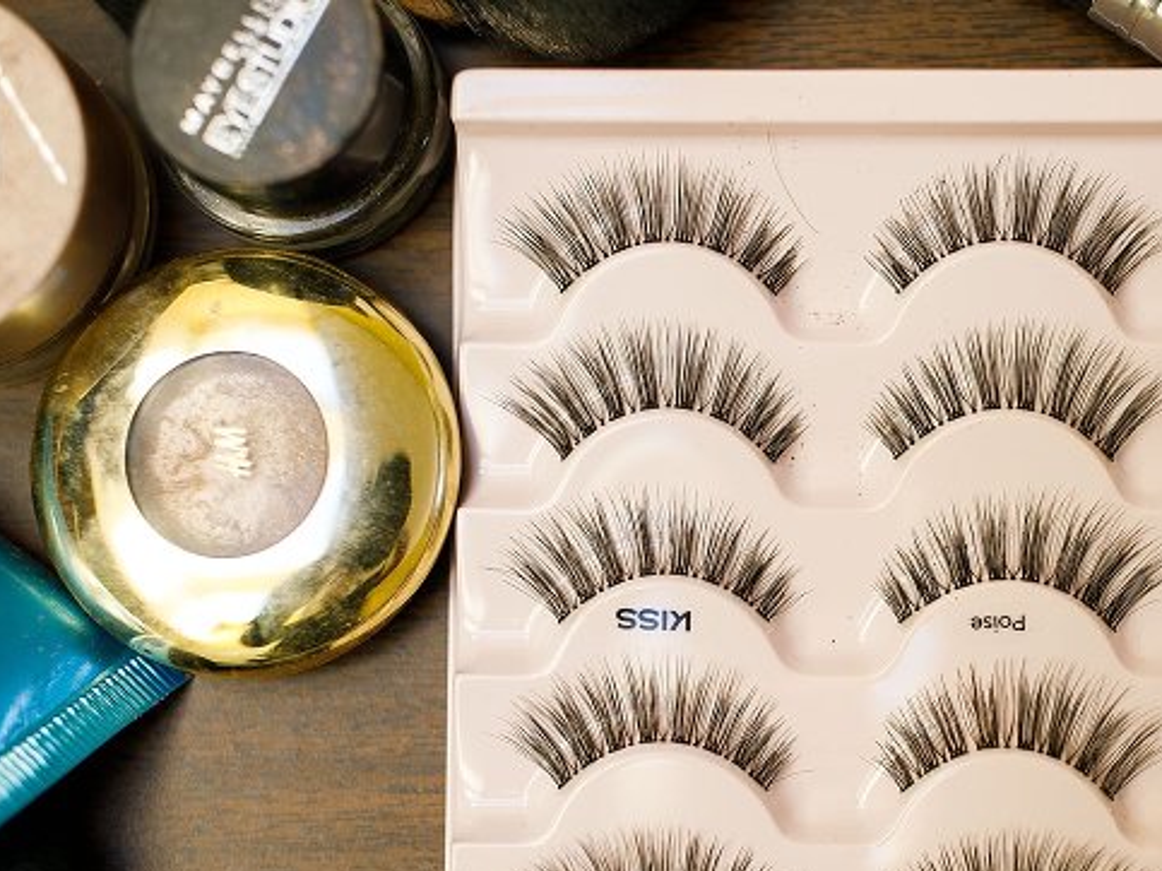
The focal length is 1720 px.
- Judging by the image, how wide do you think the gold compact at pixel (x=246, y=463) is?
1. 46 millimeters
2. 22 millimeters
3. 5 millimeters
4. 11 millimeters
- 1
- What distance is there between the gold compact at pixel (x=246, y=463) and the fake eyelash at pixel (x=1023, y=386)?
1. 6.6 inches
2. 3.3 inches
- 2
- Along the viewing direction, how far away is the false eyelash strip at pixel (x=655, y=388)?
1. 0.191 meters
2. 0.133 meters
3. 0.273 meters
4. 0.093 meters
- 1
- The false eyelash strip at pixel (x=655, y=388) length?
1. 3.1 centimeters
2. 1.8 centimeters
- 1
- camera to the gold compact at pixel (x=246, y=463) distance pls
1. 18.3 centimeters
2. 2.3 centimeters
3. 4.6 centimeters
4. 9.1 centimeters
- 1
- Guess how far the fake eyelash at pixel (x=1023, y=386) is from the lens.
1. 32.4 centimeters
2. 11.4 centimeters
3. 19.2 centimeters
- 3
